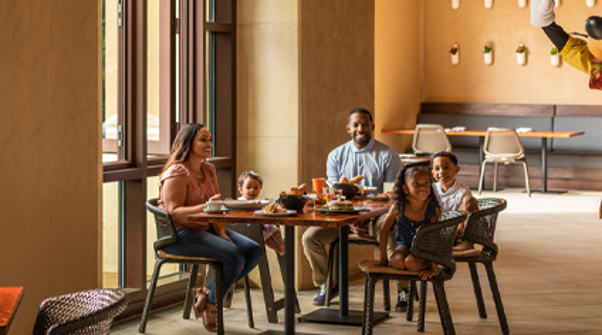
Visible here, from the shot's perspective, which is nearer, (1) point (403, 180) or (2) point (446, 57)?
(1) point (403, 180)

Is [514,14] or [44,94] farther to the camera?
[514,14]

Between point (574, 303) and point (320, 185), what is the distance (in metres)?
1.88

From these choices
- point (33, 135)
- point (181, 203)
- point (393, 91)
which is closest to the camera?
point (33, 135)

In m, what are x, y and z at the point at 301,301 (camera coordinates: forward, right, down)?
(8.10, 0.00, 0.86)

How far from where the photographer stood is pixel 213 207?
21.9 ft

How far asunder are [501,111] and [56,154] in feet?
38.5

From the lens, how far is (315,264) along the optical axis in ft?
25.6

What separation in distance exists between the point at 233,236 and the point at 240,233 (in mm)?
408

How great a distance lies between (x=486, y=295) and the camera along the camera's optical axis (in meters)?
8.43

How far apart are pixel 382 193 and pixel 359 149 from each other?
0.46m

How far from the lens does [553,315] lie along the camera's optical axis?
25.2 ft

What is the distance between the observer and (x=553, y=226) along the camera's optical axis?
12.4 metres

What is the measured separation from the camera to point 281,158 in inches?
330

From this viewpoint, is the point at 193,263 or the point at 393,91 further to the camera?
the point at 393,91

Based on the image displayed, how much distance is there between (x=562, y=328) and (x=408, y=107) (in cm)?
992

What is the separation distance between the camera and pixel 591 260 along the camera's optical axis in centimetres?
1011

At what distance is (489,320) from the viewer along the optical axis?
295 inches

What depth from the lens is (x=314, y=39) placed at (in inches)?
335

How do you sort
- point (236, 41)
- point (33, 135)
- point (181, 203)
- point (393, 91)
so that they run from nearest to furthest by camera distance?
1. point (33, 135)
2. point (181, 203)
3. point (236, 41)
4. point (393, 91)

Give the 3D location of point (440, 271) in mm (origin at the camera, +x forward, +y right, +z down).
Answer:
(6517, 704, 530)

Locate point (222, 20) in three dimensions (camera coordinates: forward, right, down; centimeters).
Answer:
(835, -52, -98)

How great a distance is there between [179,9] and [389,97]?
28.3 ft
